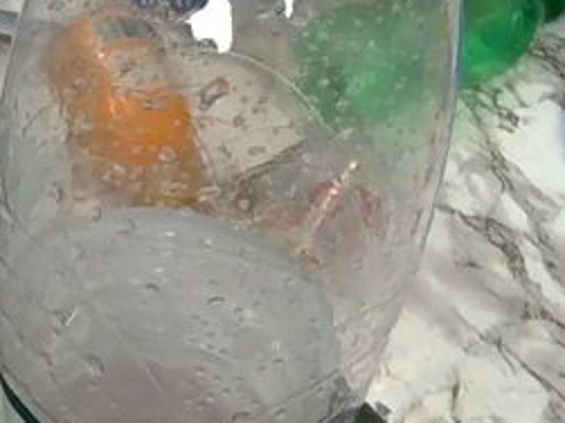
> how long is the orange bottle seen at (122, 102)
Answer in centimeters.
2.2 centimeters.
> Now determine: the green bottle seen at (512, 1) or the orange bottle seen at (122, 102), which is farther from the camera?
The green bottle.
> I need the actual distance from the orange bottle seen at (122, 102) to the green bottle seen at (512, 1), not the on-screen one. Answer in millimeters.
395 millimeters.
